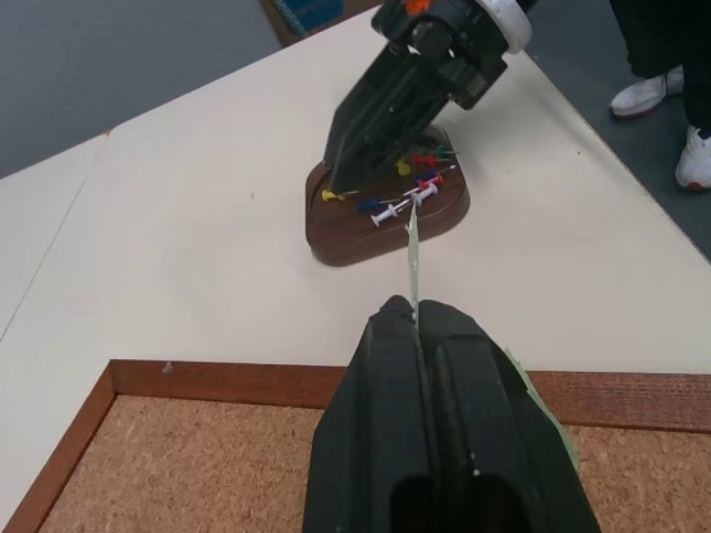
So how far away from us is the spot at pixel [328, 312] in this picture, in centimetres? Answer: Its depth is about 24.4 centimetres.
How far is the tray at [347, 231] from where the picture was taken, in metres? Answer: Looks like 0.262 metres.
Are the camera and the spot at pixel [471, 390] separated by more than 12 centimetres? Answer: no
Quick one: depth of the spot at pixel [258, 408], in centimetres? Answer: Roughly 20.4 centimetres.
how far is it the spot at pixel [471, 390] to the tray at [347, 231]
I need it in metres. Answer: Roughly 0.201 metres in a straight line.
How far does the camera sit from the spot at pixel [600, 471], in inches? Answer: Looks like 5.5 inches.
